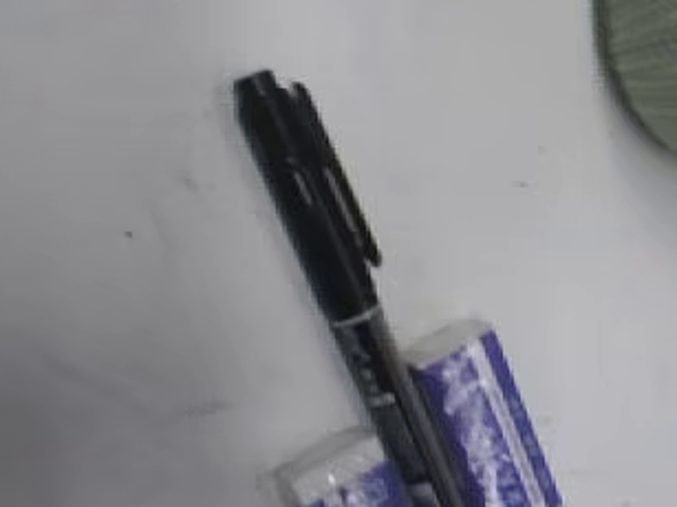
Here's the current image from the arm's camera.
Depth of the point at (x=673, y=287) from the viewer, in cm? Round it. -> I'd say 27cm.
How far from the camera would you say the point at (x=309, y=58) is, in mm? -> Roughly 235mm from the viewpoint.
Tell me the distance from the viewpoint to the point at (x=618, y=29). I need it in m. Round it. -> Close to 0.26m.
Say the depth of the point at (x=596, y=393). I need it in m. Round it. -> Close to 0.26m.
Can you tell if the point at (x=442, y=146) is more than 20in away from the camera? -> no
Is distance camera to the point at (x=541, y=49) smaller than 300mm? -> yes
